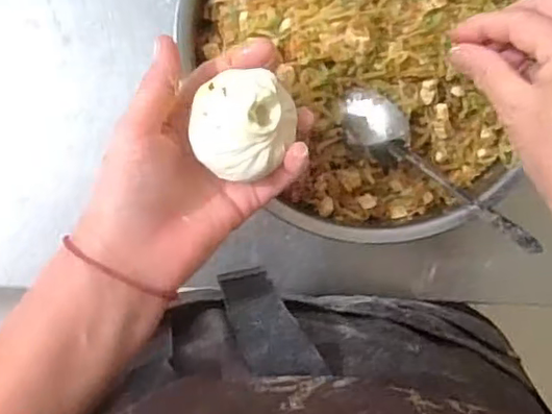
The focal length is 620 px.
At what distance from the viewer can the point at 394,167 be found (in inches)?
17.39

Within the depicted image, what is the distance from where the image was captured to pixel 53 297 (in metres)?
0.296

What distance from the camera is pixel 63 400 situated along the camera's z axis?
0.295m

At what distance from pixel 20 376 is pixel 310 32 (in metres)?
0.259

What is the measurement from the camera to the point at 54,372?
29.3cm

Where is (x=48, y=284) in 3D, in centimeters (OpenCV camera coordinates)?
(-11.1, 3.7, 30.0)

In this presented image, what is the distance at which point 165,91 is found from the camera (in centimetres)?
31.3

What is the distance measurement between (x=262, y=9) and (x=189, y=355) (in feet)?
0.743

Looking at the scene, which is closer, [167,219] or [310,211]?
[167,219]

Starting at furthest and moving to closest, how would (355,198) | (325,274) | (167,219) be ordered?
(325,274) > (355,198) > (167,219)

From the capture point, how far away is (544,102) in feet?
1.074

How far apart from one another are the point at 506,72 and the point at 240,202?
0.533 feet

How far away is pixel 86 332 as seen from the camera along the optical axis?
0.298m

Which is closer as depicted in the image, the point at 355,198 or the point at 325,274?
the point at 355,198

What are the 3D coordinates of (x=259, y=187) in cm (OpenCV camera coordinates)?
(-0.9, -1.1, 34.2)

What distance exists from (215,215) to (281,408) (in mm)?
130

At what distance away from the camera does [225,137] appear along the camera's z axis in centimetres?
31.5

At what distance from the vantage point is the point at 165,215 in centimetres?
31.4

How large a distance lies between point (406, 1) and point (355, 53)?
0.167 ft

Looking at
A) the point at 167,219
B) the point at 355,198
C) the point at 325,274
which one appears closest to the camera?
the point at 167,219

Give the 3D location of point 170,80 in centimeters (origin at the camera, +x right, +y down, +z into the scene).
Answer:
(-5.4, -6.4, 31.5)

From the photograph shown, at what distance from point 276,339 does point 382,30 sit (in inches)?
8.07
